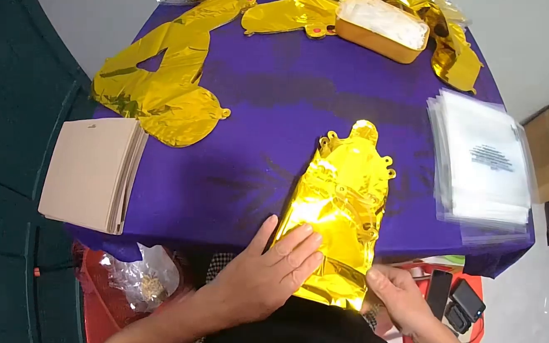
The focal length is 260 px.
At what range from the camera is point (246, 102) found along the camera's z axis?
405 millimetres

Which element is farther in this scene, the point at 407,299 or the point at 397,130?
the point at 397,130

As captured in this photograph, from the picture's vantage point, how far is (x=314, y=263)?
11.40 inches

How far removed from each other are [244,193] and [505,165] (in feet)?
1.542

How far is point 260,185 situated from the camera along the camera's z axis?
0.350 m

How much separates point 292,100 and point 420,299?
349 mm

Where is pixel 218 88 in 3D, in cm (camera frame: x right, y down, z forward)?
(-10.0, -14.3, 41.8)

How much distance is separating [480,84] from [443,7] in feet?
0.902

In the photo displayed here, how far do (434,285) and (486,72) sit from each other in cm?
62.3

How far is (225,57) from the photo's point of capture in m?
0.449

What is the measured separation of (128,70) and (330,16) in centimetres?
44.9

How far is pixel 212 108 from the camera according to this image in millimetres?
402

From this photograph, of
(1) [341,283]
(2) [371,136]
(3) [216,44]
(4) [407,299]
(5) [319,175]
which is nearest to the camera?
(4) [407,299]

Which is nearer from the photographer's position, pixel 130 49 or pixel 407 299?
pixel 407 299

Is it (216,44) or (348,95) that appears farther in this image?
(216,44)

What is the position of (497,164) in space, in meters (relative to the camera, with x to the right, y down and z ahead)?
(0.397, -0.026, 0.333)

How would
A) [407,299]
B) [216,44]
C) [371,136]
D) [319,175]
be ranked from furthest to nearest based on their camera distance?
[216,44] > [371,136] > [319,175] > [407,299]

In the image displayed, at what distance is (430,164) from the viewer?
0.359 m

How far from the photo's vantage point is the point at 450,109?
1.214 ft

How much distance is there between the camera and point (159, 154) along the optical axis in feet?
1.234

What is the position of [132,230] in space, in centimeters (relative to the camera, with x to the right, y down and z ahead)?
(-25.4, 9.4, 39.0)

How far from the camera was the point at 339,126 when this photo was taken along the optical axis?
0.382 m

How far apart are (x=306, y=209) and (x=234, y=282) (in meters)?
0.130
